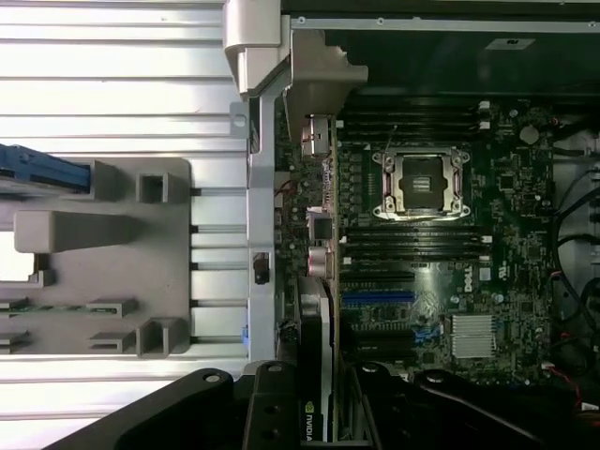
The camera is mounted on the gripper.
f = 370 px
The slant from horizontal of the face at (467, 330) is 1°.
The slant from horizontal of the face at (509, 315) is 1°.
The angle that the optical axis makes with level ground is 89°.
